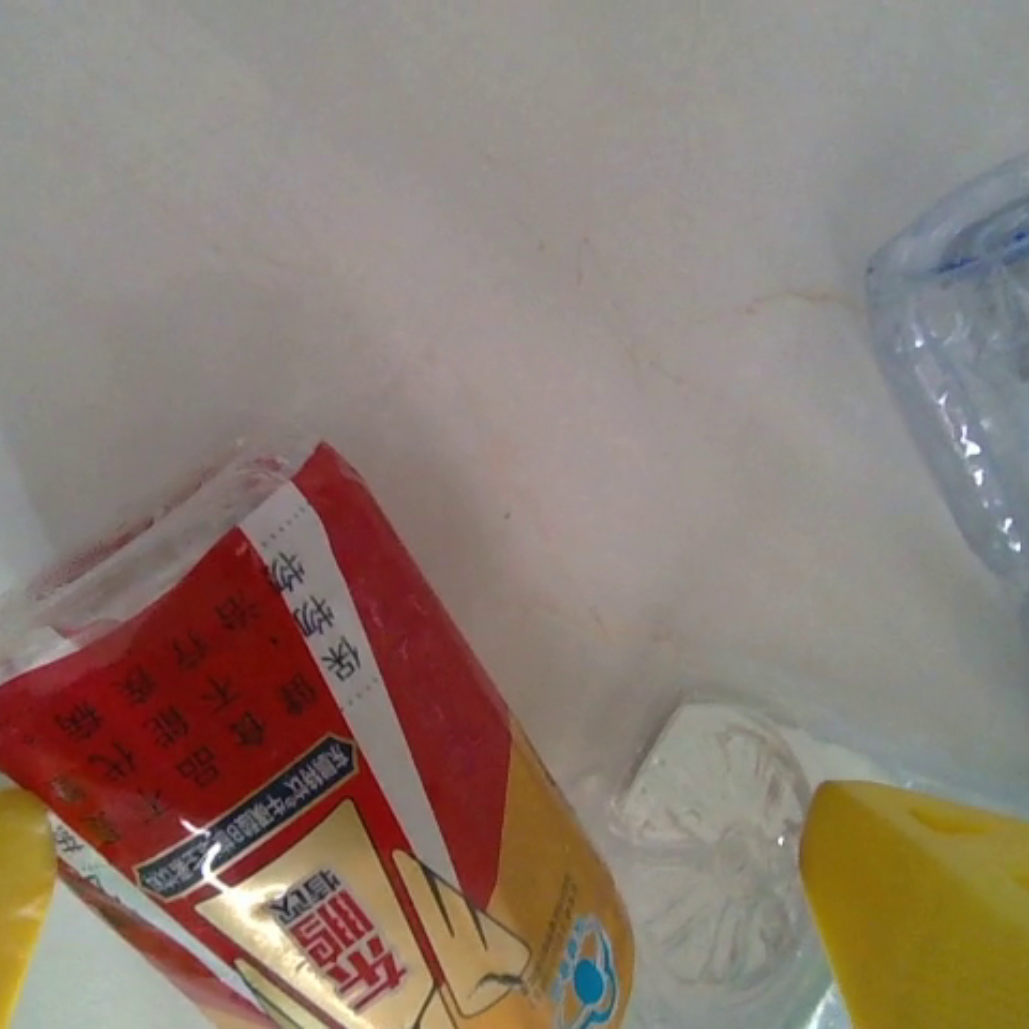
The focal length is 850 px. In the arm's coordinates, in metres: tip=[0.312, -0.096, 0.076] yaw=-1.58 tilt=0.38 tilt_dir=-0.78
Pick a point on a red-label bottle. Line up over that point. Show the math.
Red-label bottle: at (339, 794)
Going straight down, the gripper lands at: (409, 806)
Gap right in the picture ≈ -0.009 m
Gap up in the picture ≈ 0.003 m
Picture right, in the arm's axes = (cos(yaw), sin(yaw)) = (cos(-1.58), sin(-1.58)) = (-0.009, -1.000)
Picture up, in the arm's axes = (-sin(yaw), cos(yaw)) = (1.000, -0.009)
Move = gap right · picture right + gap up · picture up = -0.009 · (-0.009, -1.000) + 0.003 · (1.000, -0.009) = (0.003, 0.009) m
New position = tip + move = (0.312, -0.096) + (0.003, 0.009) = (0.315, -0.087) m
Length of the move = √(0.003² + 0.009²) = 0.009 m
Lined up already (within 0.02 m)? 0.009 < 0.02, so yes
